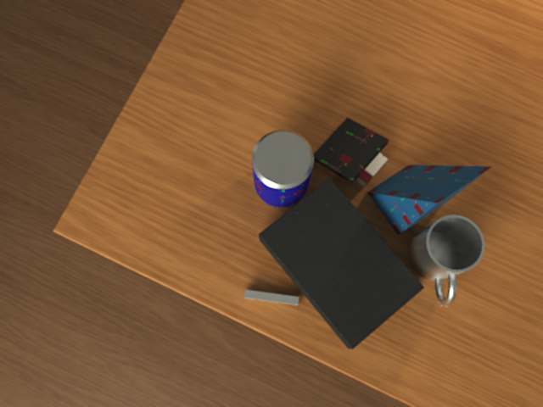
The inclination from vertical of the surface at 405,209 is 0 deg.
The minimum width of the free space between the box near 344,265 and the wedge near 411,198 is 3.1 centimeters.
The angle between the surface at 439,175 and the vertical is 21 deg.
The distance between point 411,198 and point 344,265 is 12.8 centimeters.
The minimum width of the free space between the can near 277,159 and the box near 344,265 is 0.7 centimeters.
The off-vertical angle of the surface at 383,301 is 90 deg.
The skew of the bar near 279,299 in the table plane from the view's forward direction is 83 deg.
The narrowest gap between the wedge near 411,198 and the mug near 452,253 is 1.3 centimeters.
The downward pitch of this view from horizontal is 77 deg.
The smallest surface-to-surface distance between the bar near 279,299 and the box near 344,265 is 0.8 centimeters.
